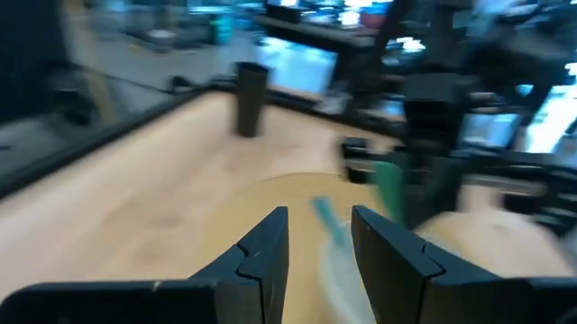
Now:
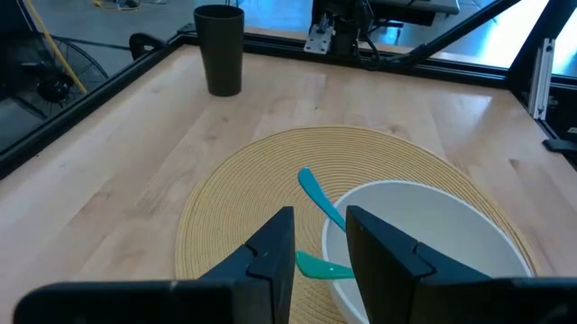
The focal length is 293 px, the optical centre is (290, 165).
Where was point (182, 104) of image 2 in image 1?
[207, 139]
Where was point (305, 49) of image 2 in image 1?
[319, 107]
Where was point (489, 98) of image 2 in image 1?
hidden
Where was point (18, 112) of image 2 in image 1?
[44, 129]
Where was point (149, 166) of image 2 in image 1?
[173, 186]
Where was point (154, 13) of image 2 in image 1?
[183, 61]
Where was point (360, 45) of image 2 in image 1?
[370, 111]
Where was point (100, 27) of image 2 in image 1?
[132, 66]
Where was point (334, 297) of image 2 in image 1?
[330, 308]
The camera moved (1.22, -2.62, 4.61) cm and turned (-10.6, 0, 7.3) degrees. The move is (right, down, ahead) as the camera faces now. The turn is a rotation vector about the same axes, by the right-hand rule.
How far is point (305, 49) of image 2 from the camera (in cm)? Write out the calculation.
Match in image 1: (319, 107)
Lens distortion: small
Without the rotation = (319, 107) rotated by (10.6, 0, -7.3) degrees = (309, 44)
Shift in y = 44 - 49 = -5 px, too small to triangulate
Depth by eye: about 63.4 cm
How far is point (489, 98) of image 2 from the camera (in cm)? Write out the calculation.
Match in image 1: hidden, so can't triangulate
Depth by eye: about 56.5 cm
